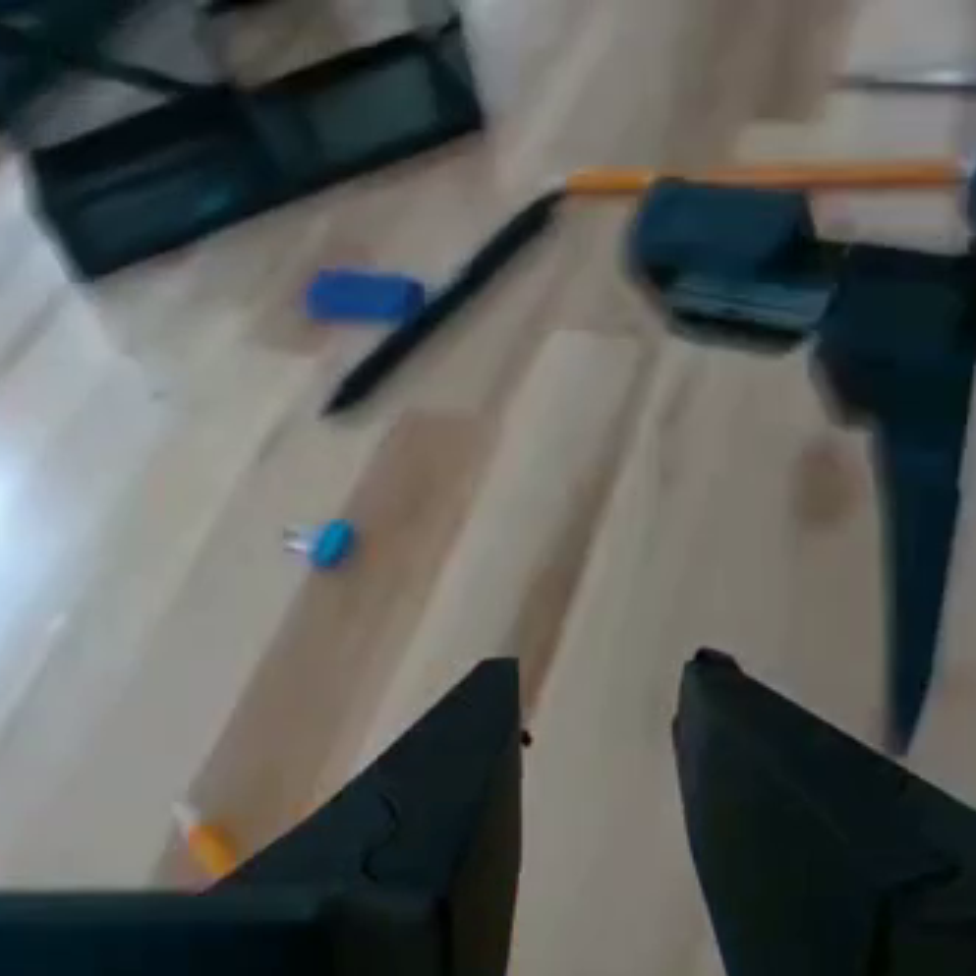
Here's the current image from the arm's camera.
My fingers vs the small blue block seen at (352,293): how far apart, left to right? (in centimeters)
left 8.0
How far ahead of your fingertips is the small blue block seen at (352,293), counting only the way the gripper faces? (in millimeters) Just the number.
289
